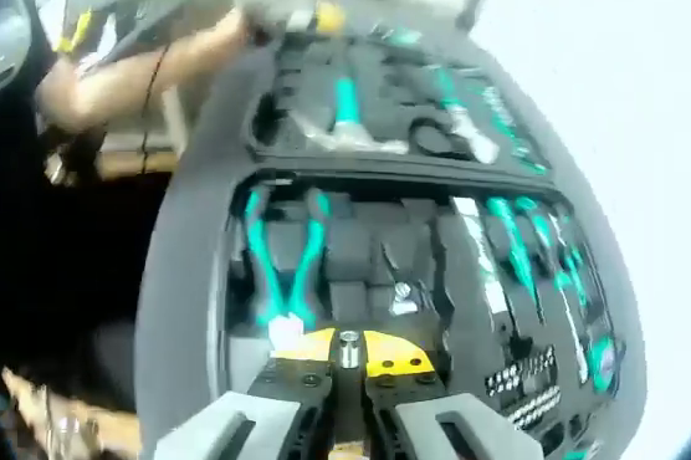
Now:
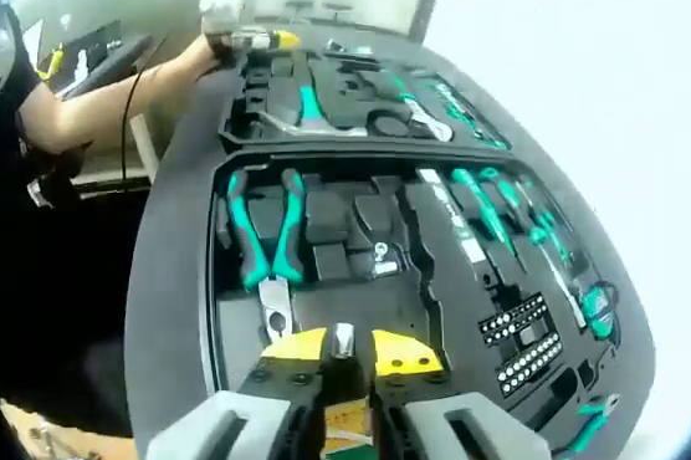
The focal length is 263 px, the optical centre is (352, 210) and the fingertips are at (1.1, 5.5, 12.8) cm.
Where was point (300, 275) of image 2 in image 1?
[315, 316]
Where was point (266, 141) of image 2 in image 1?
[292, 153]
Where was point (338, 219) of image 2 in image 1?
[361, 253]
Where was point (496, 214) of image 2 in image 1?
[526, 254]
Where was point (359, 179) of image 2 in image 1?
[392, 200]
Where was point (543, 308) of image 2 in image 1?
[551, 361]
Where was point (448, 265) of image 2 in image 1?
[467, 310]
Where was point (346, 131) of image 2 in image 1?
[381, 143]
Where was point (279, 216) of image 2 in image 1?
[298, 246]
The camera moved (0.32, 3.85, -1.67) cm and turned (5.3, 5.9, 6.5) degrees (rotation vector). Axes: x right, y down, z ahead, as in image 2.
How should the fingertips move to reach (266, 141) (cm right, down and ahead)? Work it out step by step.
In image 1: (292, 153)
Lens distortion: too large to triangulate
Depth by eye: about 20.8 cm
Right of the camera: about -7.3 cm
Down from the camera: about -5.8 cm
Offset = (right, down, depth) - fingertips = (-7.3, -5.8, 20.8) - (1.1, 5.5, 12.8) = (-8.4, -11.3, 8.0) cm
Would closing now pinch that exact spot? no
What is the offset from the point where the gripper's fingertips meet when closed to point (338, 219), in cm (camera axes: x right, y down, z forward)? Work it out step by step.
In image 1: (361, 253)
Lens distortion: small
With the camera's turn undone = (361, 253) rotated by (-5.3, -5.9, -6.5) degrees = (340, 279)
Disparity in y = 279 - 219 = 60 px
Pixels from centre = 279 - 210 = 69 px
Depth = (focal length * move down - pixels from centre * move ahead) / disparity = (263 * 3.85 - 69 * (-1.67)) / 60 = (1012.55 - (-115.23)) / 60 = 1127.78 / 60 = 18.8 cm
Right of the camera = (x - centre x) * depth / focal length = (338 - 352) * 18.8 / 263 = -1.0 cm
Down from the camera = (y - centre y) * depth / focal length = (219 - 210) * 18.8 / 263 = 0.6 cm
Offset = (right, down, depth) - fingertips = (-1.0, 0.6, 18.8) - (1.1, 5.5, 12.8) = (-2.1, -4.9, 6.0) cm
Would closing now pinch that exact spot? no
